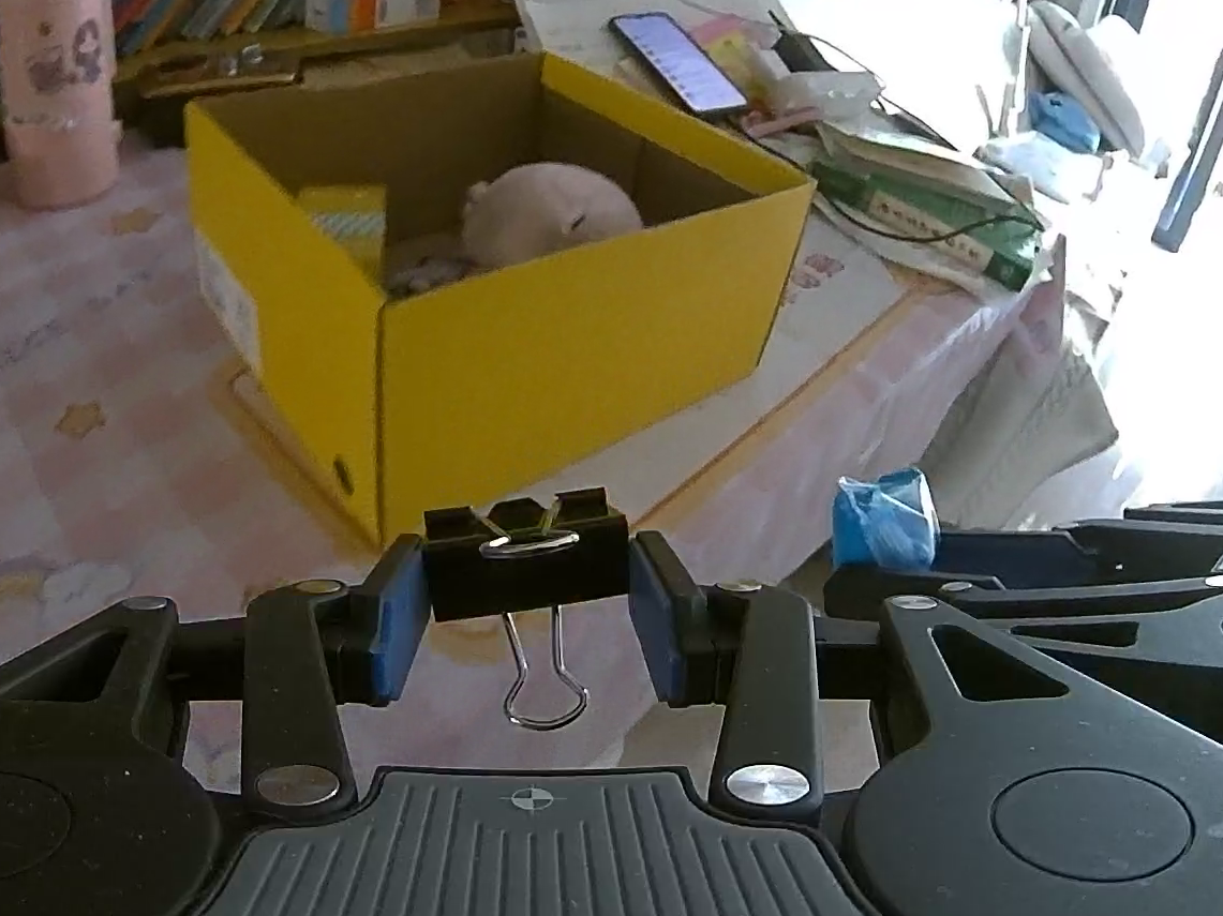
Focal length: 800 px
Q1. If this photo were rotated 90 degrees clockwise, would the pink cylindrical tin located at (57,91) end up nearer the top or bottom?
Options: top | bottom
A1. top

Q2. If a cord tied at the lens exactly reached the pale pink plush, would it be too short for the black binder clip?
Options: no | yes
A2. no

